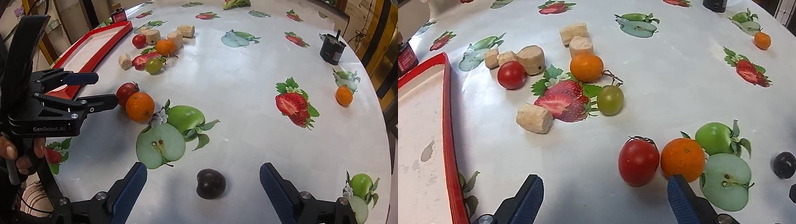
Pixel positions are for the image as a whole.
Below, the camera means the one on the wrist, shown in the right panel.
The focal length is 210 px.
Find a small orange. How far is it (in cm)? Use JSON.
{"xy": [762, 40], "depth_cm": 28.7}
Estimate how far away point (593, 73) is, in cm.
21.8
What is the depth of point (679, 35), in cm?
30.1
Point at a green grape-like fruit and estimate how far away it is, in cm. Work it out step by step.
Pixel: (610, 100)
Opposite edges: (610, 85), (610, 115)
Size in pixels = 115 - 85 = 30 px
Real size ≈ 2.9 cm
Distance from the camera = focal length * real size / size in pixels = 210 * 2.9 / 30 = 20.3 cm
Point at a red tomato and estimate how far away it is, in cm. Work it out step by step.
Pixel: (638, 161)
Opposite edges: (627, 184), (648, 138)
Size in pixels = sqrt((648 - 627)^2 + (184 - 138)^2) = 51 px
Real size ≈ 3.8 cm
Distance from the camera = focal length * real size / size in pixels = 210 * 3.8 / 51 = 15.6 cm
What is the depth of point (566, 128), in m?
0.196
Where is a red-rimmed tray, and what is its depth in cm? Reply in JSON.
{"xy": [447, 117], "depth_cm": 18.0}
